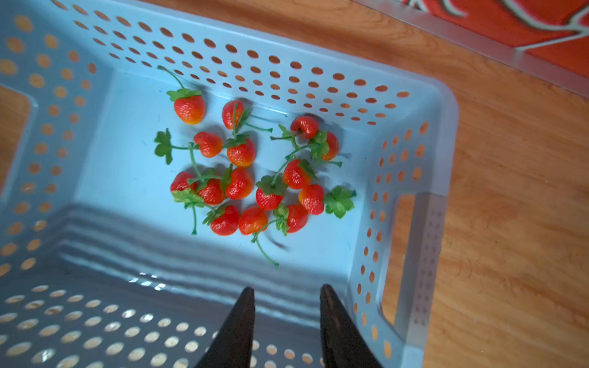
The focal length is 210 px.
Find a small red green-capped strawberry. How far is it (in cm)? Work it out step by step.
Pixel: (209, 142)
Endpoints: (200, 150), (216, 135)
Span in pixels = √((216 - 200)² + (150 - 135)²) = 22 px
Real span ≈ 2.0 cm
Distance = focal length · real span / span in pixels = 210 · 2.0 / 22 = 19.1 cm
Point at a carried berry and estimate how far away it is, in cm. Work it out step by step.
Pixel: (305, 123)
Endpoints: (294, 119), (317, 131)
Span in pixels = √((317 - 294)² + (131 - 119)²) = 26 px
Real span ≈ 2.4 cm
Distance = focal length · real span / span in pixels = 210 · 2.4 / 26 = 19.4 cm
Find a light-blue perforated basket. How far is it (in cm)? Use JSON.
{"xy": [119, 290], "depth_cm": 18.3}
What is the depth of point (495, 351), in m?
0.192
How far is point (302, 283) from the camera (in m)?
0.193
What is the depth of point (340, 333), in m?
0.066
